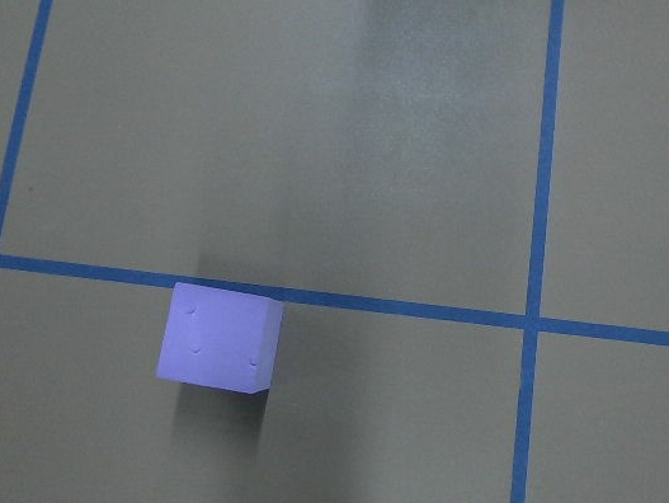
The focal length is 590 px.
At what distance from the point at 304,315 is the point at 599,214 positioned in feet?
0.761

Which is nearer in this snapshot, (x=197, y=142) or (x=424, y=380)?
(x=424, y=380)

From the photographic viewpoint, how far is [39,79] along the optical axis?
47.7cm

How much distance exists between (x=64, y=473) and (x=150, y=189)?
0.701 ft

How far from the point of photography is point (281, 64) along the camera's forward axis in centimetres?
46.6

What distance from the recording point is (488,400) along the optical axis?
409mm

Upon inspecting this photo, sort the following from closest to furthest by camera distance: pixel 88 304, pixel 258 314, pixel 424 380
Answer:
pixel 258 314
pixel 424 380
pixel 88 304

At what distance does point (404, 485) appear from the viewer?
1.322 feet

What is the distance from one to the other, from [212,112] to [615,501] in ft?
1.340

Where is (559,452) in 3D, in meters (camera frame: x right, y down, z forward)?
(0.158, 0.141, 0.400)

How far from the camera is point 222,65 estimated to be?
0.469m

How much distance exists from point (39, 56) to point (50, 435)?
11.55 inches

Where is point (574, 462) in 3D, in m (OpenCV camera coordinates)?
(0.168, 0.148, 0.398)

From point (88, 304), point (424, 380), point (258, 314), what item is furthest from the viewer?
point (88, 304)

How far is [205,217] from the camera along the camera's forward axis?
448 millimetres

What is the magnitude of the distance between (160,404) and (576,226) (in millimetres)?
331

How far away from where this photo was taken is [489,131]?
0.445 metres

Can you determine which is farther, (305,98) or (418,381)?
(305,98)

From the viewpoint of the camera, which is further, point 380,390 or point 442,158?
point 442,158

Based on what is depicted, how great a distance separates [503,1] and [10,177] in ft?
1.336

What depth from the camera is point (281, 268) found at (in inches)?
17.20

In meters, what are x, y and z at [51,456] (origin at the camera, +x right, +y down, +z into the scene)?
(-0.202, 0.147, 0.423)

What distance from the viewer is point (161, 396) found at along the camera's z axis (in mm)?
426
